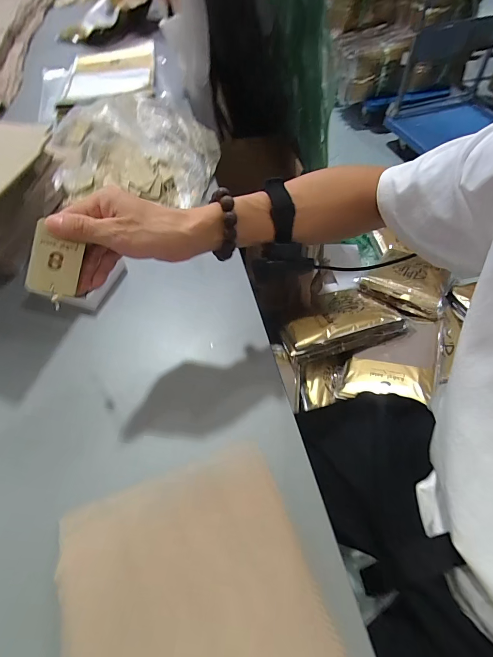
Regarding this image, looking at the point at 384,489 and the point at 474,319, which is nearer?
the point at 474,319

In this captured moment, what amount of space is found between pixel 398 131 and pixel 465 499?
83.55 inches

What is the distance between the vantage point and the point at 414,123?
1.861 metres

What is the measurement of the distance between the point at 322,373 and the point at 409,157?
5.204 feet

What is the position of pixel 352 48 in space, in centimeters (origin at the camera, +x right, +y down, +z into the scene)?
(60.4, -160.0, 186.3)

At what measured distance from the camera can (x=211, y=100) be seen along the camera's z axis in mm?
941

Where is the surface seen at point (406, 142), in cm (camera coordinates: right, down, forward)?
(89.6, -104.6, 184.9)

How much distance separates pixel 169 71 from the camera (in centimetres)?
88.8

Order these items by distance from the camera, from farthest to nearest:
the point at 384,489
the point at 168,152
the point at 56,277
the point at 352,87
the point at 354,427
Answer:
the point at 352,87
the point at 168,152
the point at 354,427
the point at 384,489
the point at 56,277

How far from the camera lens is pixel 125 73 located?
900mm

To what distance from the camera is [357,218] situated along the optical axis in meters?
0.379

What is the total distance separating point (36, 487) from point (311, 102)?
1.111 meters

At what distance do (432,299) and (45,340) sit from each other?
3.347 feet

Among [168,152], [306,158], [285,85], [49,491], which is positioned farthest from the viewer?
[306,158]

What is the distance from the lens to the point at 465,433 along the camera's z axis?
287mm

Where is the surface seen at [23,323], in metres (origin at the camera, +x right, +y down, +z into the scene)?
(-0.322, -0.008, 0.492)

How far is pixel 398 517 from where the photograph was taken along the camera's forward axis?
15.66 inches

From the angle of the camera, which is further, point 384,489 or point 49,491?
point 384,489

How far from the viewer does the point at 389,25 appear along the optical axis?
192.2 centimetres

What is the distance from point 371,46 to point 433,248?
7.300 feet

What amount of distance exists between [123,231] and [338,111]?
2.242m

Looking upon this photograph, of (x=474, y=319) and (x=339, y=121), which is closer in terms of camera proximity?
(x=474, y=319)

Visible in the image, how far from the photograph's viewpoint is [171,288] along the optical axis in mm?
505
